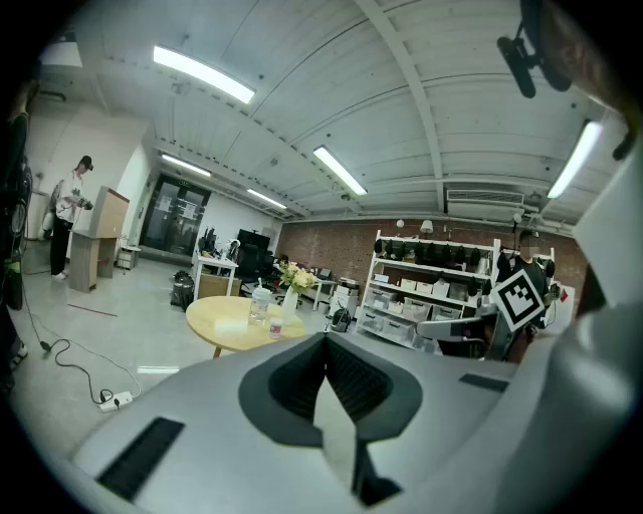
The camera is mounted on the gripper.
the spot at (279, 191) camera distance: 13.1 feet
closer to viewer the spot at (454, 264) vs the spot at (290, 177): the spot at (454, 264)
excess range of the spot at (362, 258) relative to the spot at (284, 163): 2.8 feet
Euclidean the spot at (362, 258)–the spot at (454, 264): 6.5 feet
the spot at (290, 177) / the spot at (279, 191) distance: 3.2 feet
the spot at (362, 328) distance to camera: 8.8 feet
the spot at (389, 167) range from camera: 6.9 feet
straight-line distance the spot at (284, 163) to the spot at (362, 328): 11.7 feet
